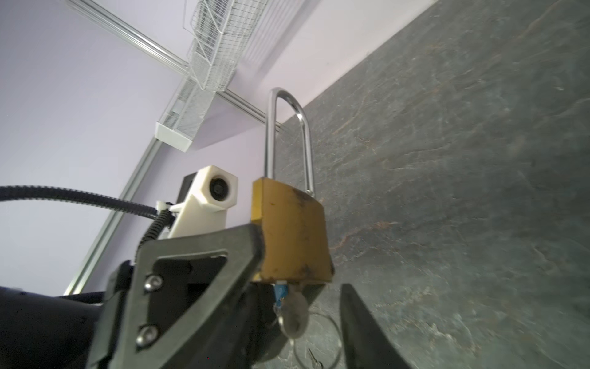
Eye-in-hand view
In the tool frame, what's the up-or-down component of the offset to the key seen at (293, 314) from the tool axis?

down by 0.005 metres

